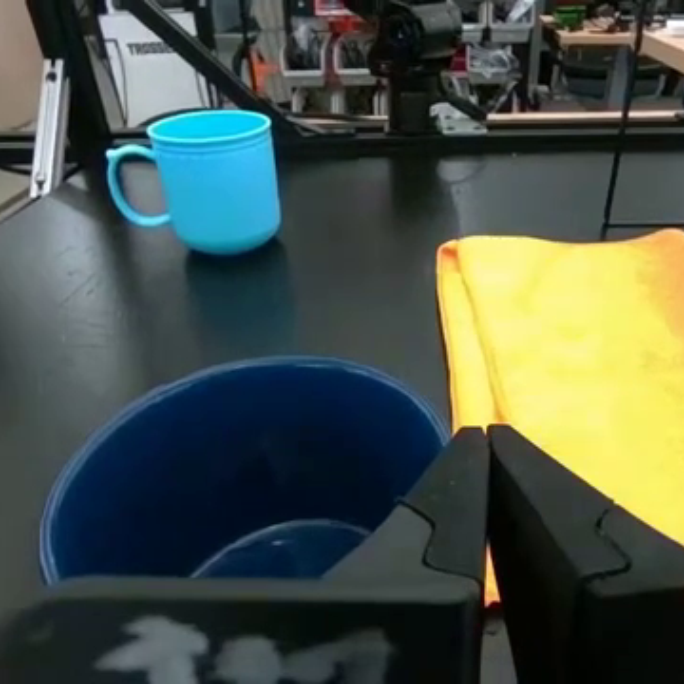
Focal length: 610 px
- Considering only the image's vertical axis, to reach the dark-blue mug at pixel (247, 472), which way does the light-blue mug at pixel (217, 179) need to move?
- Down
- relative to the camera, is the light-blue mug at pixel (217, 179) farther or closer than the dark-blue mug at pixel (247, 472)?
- Farther
